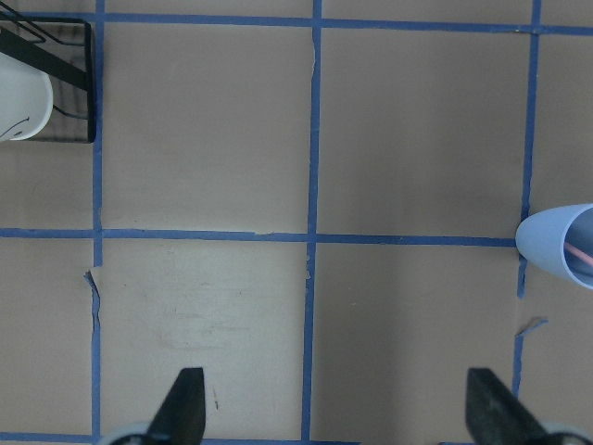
1. Please report the distance between the lens and the spot at (405, 255).
Maybe 48.5 cm.
2. hey which is further back, the spot at (220, 112) or the spot at (12, 130)
That's the spot at (220, 112).
3. Quick one: depth of the spot at (51, 358)?
Looks like 48.8 cm.
4. What's the distance from my viewpoint to the spot at (407, 141)?
Close to 47.8 cm.
5. Check: the spot at (546, 309) nearer than 20 cm to camera?
no
6. Find the distance between the spot at (269, 90) and the camera.
The camera is 47.5 cm from the spot at (269, 90).
7. Say how far the spot at (405, 255) is from the spot at (12, 130).
Looks like 40.0 cm.
